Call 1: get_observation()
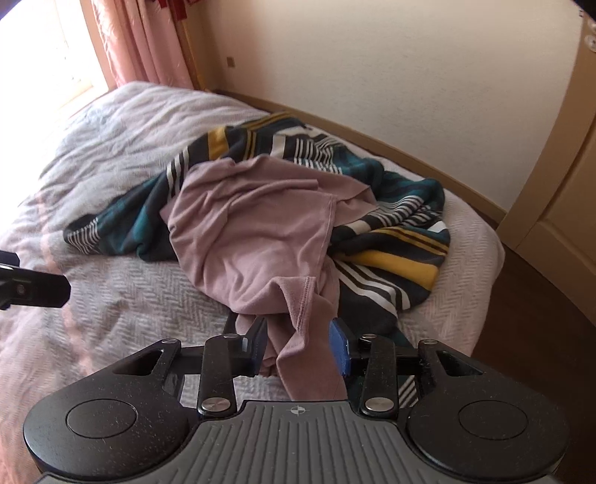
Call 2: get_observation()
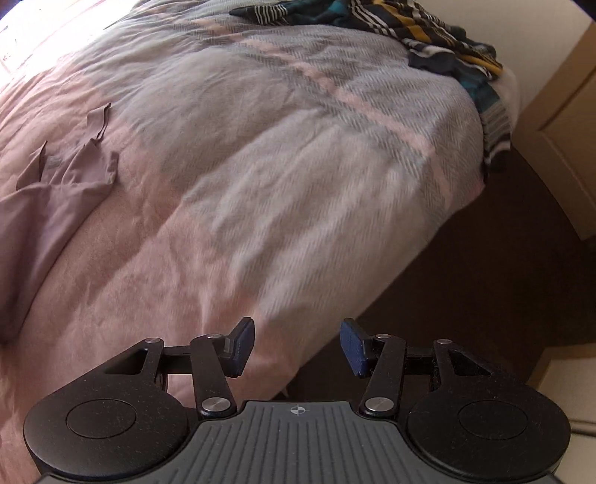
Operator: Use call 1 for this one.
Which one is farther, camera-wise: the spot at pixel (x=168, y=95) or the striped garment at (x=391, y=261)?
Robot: the spot at pixel (x=168, y=95)
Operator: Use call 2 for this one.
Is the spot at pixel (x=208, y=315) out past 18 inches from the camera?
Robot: no
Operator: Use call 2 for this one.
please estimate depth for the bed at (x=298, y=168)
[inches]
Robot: roughly 11.9 inches
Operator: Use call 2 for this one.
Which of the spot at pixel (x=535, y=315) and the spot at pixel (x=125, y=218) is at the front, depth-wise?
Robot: the spot at pixel (x=125, y=218)
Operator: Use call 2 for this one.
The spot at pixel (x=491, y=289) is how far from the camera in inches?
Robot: roughly 35.8 inches
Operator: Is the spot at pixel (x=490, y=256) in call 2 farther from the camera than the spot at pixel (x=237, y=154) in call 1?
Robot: yes
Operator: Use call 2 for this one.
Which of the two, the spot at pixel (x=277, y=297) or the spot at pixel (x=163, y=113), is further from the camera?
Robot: the spot at pixel (x=163, y=113)
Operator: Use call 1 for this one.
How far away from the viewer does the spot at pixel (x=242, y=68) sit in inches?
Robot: roughly 58.8 inches
